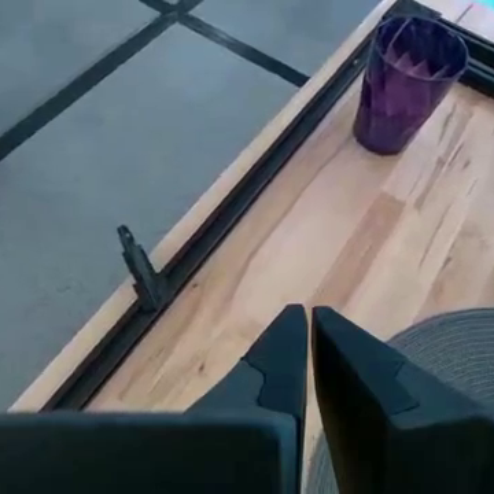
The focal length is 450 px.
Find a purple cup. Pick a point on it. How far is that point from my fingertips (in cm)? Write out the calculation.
Where the fingertips would meet: pixel (314, 328), depth ≈ 11.0 cm
Purple cup: pixel (417, 56), depth ≈ 45.2 cm
Ahead = object depth - fingertip depth = 45.2 - 11.0 = 34.2 cm
Right of the fingertips ≈ 13.7 cm
Down from the fingertips ≈ -21.7 cm
Straight-line distance = sqrt(ahead^2 + right^2 + down^2) = sqrt(34.2^2 + 13.7^2 + (-21.7)^2) = 42.8 cm
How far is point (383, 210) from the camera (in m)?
0.448
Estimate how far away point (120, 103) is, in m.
1.590
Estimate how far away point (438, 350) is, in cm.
38.2
